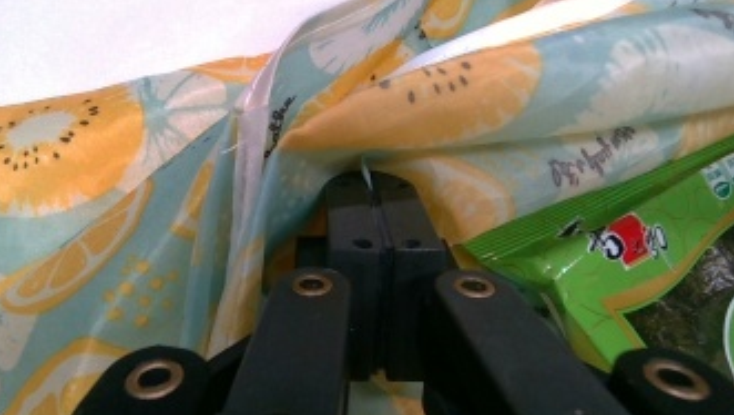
Find the distance between the fabric at (486, 92) and the camera.
Answer: About 3.6 inches
Find the distance between the packet at (644, 258) and the camera.
Answer: About 4.7 inches
What's the range from the camera to the spot at pixel (34, 123)?
Answer: About 4.7 inches
is the camera less than 3.7 inches away from the spot at pixel (182, 112)
Answer yes or no.
Answer: No
Please determine how far apart the packet at (644, 258) and the spot at pixel (182, 112) are.
Answer: About 4.9 inches
How big is the depth gap between the spot at pixel (641, 327) and the spot at pixel (344, 214)?
Answer: About 1.0 inches
